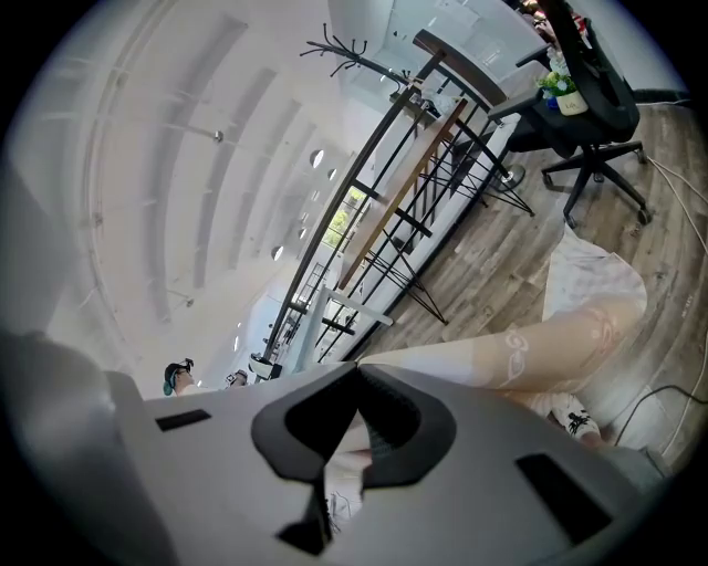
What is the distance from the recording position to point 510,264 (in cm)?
74.1

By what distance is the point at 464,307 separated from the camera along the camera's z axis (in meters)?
0.923

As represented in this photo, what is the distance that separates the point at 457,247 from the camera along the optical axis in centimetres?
119.7

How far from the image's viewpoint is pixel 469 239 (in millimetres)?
1103

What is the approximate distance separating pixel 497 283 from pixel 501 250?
22.7 centimetres

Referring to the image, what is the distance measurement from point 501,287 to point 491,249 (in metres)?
0.295

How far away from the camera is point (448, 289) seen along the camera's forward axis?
1.112 m

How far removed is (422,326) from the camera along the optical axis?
1.187 m

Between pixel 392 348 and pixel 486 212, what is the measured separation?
4.418 feet

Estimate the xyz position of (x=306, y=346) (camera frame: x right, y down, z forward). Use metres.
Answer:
(-0.276, 0.364, 0.863)

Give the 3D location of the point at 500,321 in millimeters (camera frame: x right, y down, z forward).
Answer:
(720, 205, 676)

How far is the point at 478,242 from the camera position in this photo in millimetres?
1015

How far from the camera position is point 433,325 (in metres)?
1.090

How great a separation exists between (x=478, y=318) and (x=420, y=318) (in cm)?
47.9

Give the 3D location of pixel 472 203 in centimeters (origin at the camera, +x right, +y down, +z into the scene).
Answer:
(96.5, -64.0, 116.0)

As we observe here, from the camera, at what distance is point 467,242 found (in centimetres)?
111.3
